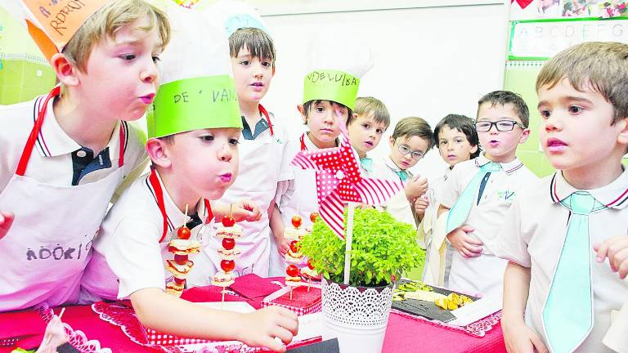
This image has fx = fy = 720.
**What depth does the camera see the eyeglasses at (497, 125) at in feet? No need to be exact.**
7 ft

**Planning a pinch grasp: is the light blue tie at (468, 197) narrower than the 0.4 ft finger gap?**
yep

